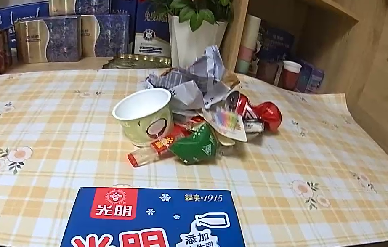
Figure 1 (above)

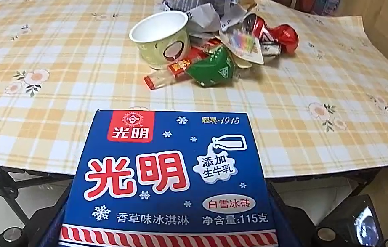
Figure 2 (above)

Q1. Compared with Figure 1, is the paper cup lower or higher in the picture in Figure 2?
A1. Higher

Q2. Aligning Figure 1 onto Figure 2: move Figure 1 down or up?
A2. Up

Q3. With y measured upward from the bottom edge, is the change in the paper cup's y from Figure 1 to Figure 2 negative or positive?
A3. Positive

